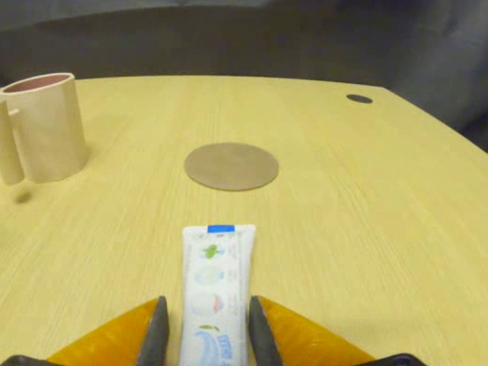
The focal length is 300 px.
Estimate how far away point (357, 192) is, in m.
0.254
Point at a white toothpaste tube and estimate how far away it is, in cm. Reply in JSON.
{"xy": [216, 272], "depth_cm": 16.3}
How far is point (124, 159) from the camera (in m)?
0.304
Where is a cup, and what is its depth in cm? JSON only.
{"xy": [44, 127], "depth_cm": 23.7}
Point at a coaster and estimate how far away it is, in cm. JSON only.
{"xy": [230, 165], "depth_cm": 29.5}
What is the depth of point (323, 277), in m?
0.170
